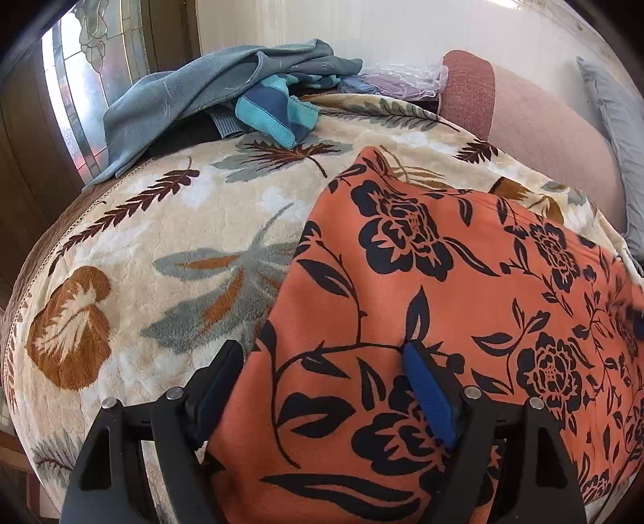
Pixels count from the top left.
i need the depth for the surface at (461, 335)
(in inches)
Looks like 4.5 inches.
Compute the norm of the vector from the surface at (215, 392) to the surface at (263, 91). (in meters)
Estimated: 0.335 meters.
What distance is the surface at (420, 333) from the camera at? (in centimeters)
11.2 centimeters from the camera.
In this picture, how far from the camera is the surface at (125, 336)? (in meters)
About 0.124 meters.
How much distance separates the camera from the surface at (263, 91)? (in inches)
That's 9.8 inches.
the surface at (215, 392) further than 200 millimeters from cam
no
